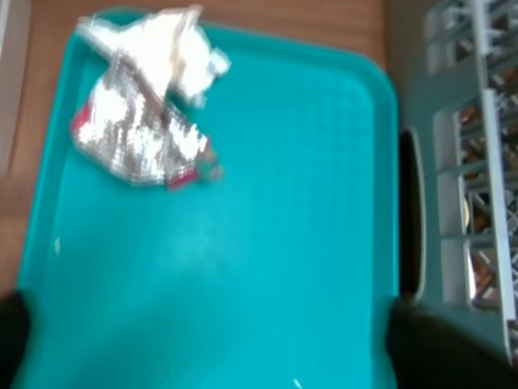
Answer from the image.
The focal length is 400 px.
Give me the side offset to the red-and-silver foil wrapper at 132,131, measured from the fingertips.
Just about 5.6 cm to the left.
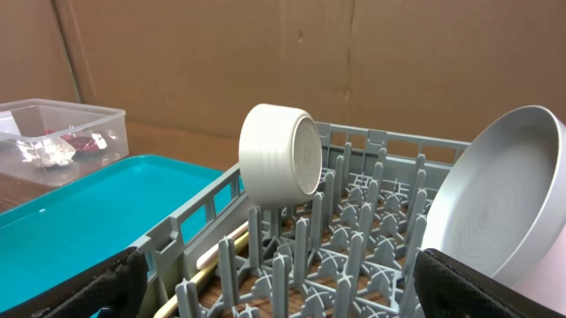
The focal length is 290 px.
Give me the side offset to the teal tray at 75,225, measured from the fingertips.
Just about 29.3 cm to the left.
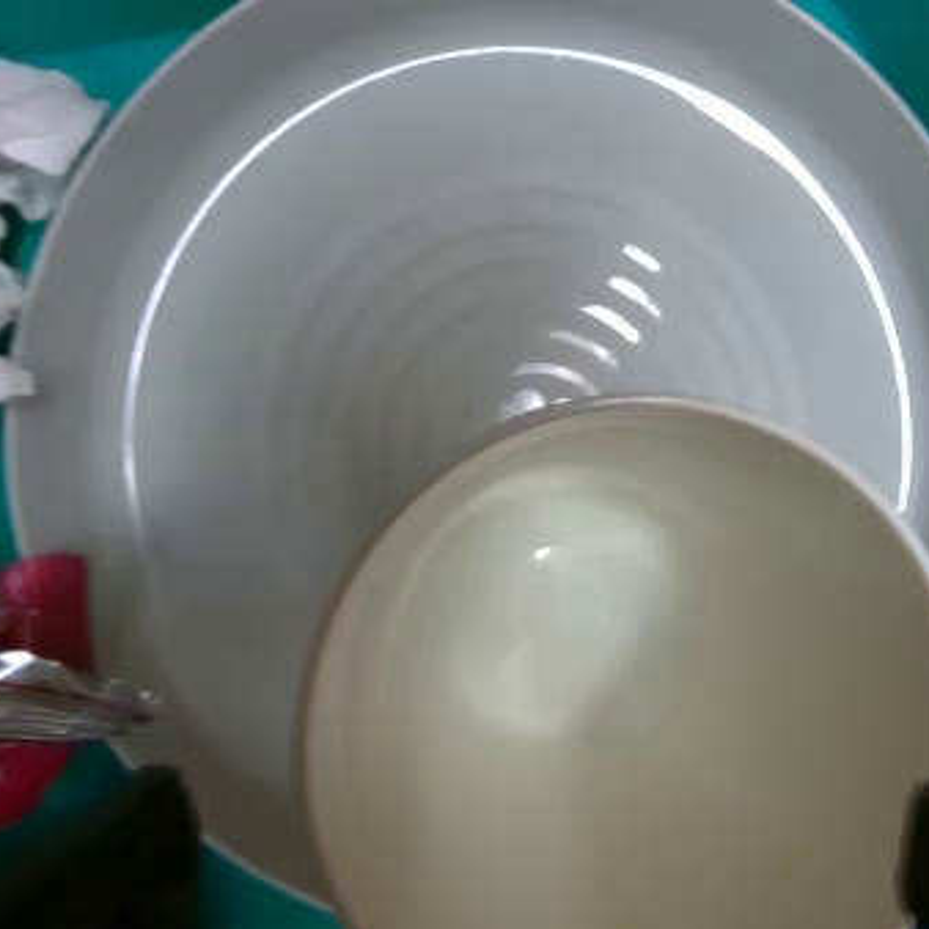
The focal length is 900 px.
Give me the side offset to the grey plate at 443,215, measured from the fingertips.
Just about 2.1 cm to the left.
